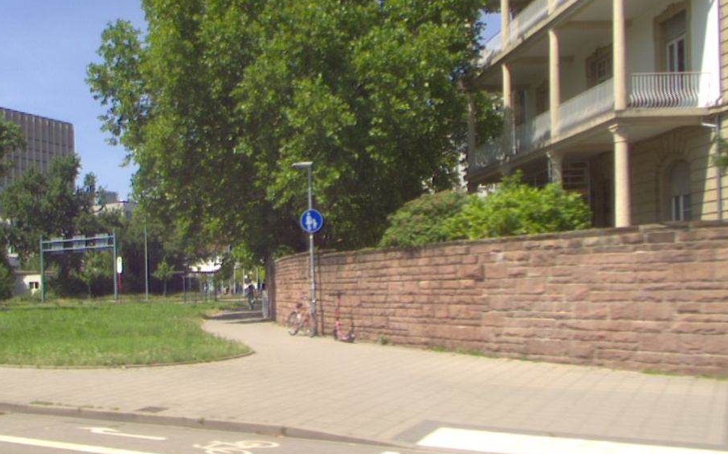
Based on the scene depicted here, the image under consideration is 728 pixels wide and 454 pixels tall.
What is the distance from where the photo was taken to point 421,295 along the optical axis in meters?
17.9

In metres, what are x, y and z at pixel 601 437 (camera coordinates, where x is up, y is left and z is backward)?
(-2.15, -2.46, -8.92)

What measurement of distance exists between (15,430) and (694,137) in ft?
80.1

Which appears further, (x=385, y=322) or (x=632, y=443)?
(x=385, y=322)

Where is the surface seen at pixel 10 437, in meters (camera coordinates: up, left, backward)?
(-2.29, 3.97, -8.36)

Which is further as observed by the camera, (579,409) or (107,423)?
(579,409)

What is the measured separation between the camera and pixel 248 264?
40855 mm

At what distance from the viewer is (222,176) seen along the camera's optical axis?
29471 millimetres

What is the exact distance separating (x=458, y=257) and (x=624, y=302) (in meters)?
3.57

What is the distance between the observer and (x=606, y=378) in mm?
13216

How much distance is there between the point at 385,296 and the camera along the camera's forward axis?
19038 mm

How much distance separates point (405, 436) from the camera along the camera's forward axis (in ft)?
28.6

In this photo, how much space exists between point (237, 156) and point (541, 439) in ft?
90.0

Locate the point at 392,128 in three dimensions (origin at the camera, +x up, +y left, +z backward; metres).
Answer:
(3.15, -0.84, -27.56)

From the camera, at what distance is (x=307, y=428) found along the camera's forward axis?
8.78 meters

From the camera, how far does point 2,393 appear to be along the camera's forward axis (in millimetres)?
11304

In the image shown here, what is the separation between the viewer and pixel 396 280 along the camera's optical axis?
1860cm

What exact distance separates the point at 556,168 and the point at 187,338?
1576 centimetres

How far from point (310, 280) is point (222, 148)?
8.38 meters

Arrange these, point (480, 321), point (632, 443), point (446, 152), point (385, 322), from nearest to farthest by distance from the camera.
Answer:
point (632, 443)
point (480, 321)
point (385, 322)
point (446, 152)

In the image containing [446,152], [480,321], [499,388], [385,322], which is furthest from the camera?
[446,152]

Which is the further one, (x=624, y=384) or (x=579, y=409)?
(x=624, y=384)

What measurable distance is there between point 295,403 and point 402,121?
16402 mm
